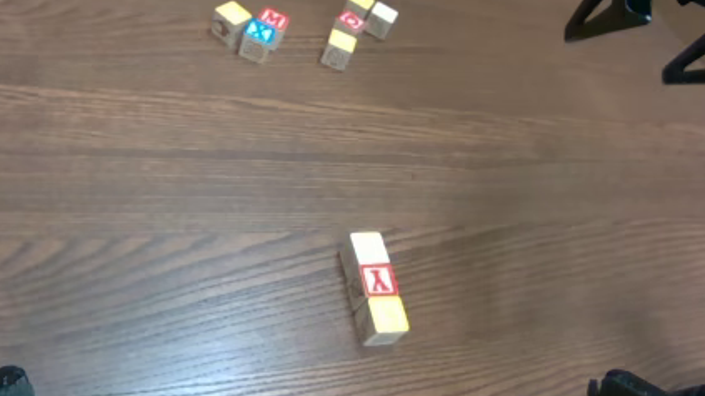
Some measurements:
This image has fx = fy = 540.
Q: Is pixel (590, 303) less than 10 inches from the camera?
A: no
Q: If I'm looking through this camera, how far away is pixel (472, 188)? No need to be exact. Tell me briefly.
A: About 24 inches from the camera.
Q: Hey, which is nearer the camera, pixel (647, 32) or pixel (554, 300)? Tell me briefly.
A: Going with pixel (554, 300).
